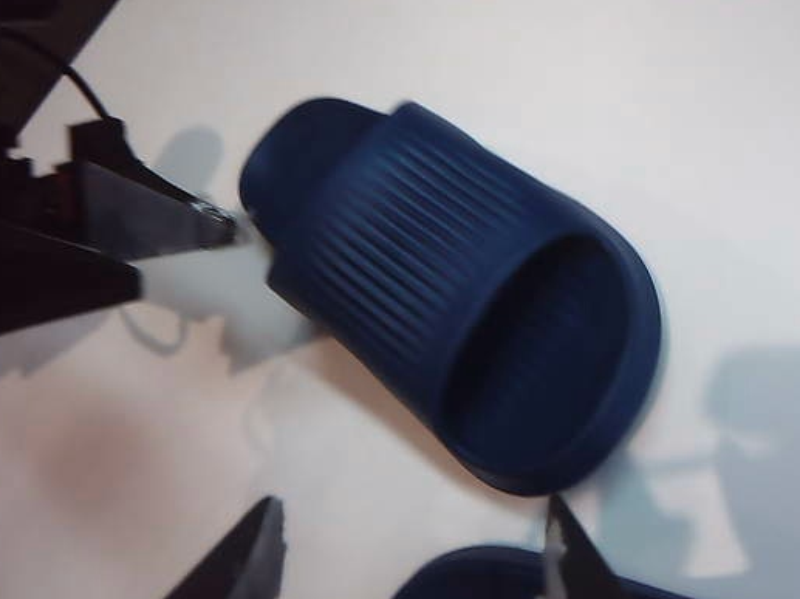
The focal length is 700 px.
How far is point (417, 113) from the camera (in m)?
0.301
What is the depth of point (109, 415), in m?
0.407
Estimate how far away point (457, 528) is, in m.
0.271
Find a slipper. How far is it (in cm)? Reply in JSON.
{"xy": [418, 287], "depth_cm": 25.6}
